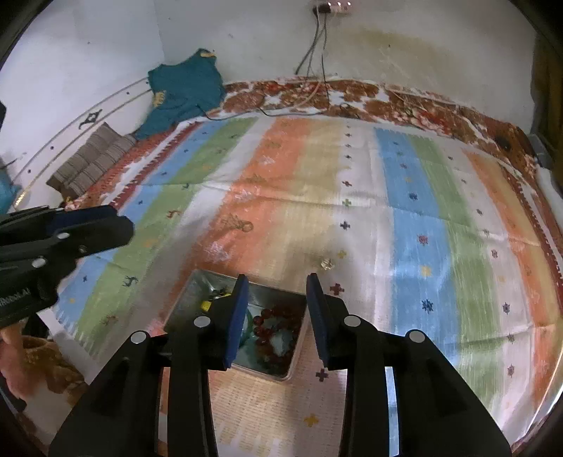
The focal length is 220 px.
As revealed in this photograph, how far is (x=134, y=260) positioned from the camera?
32.1 cm

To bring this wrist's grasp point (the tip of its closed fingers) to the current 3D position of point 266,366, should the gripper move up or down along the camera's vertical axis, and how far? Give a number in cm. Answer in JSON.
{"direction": "down", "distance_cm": 11.9}

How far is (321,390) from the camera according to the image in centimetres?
18.4

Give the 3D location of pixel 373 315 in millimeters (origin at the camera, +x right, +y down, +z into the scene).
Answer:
(115, 106, 237)

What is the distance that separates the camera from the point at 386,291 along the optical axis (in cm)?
25.9

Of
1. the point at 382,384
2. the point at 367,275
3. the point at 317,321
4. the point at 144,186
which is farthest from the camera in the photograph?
the point at 144,186

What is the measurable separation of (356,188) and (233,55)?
38.90 inches

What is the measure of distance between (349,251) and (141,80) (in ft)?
4.16

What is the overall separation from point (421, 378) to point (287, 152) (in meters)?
0.51

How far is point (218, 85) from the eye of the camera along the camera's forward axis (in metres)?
0.85

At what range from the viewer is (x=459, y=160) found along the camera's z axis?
0.46m

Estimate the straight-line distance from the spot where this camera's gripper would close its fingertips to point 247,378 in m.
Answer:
0.15

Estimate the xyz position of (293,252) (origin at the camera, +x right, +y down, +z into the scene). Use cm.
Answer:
(1.9, 3.4, 31.9)

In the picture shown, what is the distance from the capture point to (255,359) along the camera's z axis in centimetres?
21.8

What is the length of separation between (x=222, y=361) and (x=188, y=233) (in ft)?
1.07

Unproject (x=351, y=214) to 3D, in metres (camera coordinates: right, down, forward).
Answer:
(0.119, -0.025, 0.351)

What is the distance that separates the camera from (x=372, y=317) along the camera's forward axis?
23.4 cm

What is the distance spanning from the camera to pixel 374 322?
230mm

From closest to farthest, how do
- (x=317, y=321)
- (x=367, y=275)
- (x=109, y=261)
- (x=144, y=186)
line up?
(x=317, y=321)
(x=367, y=275)
(x=109, y=261)
(x=144, y=186)

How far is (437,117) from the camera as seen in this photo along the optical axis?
597mm

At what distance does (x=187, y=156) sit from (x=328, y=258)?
479mm

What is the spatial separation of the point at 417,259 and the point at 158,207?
501 millimetres

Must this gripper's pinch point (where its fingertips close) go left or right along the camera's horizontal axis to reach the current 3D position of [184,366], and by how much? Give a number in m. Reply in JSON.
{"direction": "left", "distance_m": 0.031}

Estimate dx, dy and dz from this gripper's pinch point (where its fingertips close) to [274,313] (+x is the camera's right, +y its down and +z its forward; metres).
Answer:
(-0.009, 0.066, 0.122)

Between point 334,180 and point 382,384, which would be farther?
point 334,180

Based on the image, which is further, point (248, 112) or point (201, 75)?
point (201, 75)

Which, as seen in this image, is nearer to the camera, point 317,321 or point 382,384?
point 382,384
